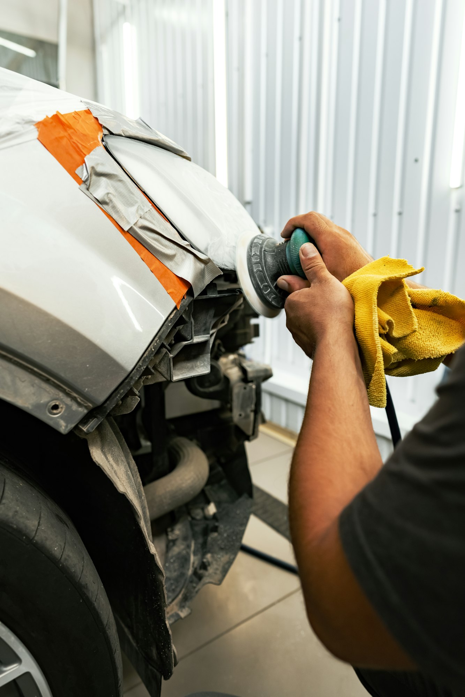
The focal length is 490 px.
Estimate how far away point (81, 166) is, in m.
0.71
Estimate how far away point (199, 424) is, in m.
1.33
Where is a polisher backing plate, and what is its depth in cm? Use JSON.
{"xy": [247, 278], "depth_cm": 87.1}
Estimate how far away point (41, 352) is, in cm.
64.6
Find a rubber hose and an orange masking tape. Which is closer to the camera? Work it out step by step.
Rubber hose: pixel (178, 479), depth ~ 111.2 cm
Orange masking tape: pixel (73, 154), depth ~ 71.2 cm
Comparison: 71.2 < 111.2
Answer: orange masking tape
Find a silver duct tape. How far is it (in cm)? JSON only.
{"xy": [143, 219], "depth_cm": 74.0}
